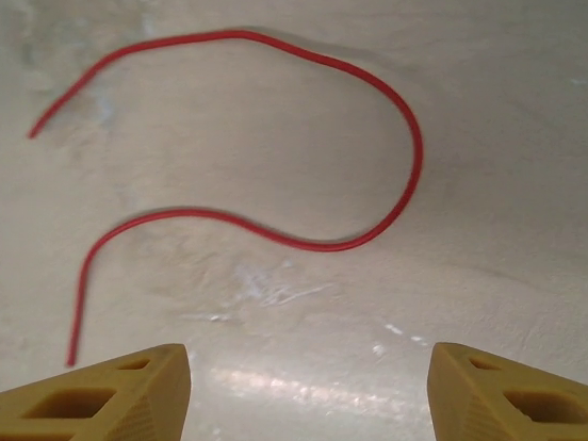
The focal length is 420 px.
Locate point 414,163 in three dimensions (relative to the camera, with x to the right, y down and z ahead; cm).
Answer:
(4.4, -2.1, 15.2)

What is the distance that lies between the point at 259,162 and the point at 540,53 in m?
0.108

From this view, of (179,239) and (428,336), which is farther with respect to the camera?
(179,239)

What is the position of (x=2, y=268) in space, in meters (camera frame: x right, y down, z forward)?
(-0.154, 0.026, 0.226)

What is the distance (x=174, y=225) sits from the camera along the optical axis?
18.8 cm

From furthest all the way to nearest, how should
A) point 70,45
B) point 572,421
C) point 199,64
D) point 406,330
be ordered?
point 70,45
point 199,64
point 406,330
point 572,421

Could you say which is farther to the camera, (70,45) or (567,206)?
(70,45)

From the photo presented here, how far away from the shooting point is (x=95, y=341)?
20.8 cm

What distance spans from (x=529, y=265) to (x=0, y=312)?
25.6 cm

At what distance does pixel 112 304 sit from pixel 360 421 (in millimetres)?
125

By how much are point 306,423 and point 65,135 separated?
173 millimetres

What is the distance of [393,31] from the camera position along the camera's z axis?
151 millimetres

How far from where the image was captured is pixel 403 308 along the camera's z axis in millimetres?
158

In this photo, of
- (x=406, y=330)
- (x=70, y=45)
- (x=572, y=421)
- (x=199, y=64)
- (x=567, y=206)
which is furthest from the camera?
(x=70, y=45)

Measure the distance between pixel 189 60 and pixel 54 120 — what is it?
3.13 inches

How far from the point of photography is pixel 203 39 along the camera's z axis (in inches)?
6.94

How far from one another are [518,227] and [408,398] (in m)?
0.076

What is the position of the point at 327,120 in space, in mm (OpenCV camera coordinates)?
(13, -39, 162)

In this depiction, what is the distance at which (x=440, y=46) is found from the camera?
14.6 centimetres

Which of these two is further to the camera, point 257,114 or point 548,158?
point 257,114

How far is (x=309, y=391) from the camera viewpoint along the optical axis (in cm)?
17.3

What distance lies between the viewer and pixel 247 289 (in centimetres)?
17.9

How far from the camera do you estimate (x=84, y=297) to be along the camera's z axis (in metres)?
0.209
